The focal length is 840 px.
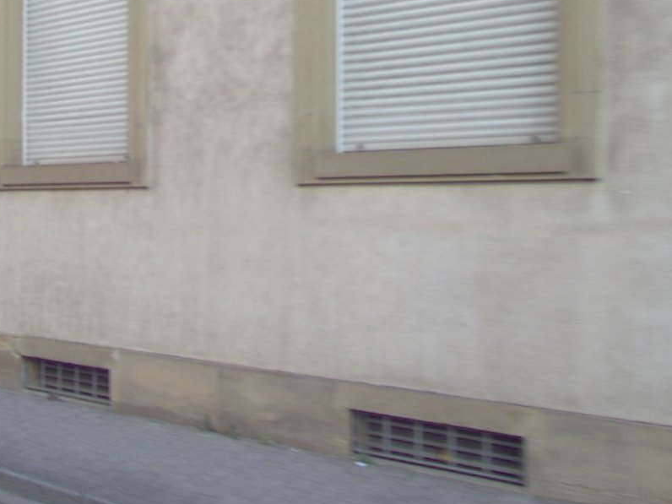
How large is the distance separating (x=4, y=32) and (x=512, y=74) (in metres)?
3.99

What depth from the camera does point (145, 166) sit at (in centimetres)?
574

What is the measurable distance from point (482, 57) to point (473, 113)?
0.30 m

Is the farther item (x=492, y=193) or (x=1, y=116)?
(x=1, y=116)

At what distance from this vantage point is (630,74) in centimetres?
438

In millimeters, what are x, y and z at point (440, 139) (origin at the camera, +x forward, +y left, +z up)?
(4990, -578, 627)

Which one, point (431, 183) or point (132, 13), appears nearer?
point (431, 183)

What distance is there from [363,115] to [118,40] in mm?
2086

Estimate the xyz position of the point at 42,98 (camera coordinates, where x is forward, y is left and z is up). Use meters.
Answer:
(6.48, 2.35, 1.21)

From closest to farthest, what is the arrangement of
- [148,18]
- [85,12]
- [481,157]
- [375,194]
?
1. [481,157]
2. [375,194]
3. [148,18]
4. [85,12]

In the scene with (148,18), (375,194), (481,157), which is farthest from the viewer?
(148,18)

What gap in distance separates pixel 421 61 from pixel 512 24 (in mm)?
517

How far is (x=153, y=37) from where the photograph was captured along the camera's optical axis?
18.6ft

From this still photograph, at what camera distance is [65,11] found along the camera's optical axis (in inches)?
248

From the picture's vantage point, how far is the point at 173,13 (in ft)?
18.4

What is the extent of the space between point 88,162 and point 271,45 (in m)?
1.69

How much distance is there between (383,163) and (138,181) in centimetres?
186

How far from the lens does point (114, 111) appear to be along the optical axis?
20.0 ft

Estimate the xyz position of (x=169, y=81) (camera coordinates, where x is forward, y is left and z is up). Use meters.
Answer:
(5.61, 1.12, 1.13)

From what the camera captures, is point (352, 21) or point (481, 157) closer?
point (481, 157)

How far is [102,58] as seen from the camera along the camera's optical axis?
614cm

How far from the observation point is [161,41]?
5654 millimetres

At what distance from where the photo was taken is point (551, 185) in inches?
180
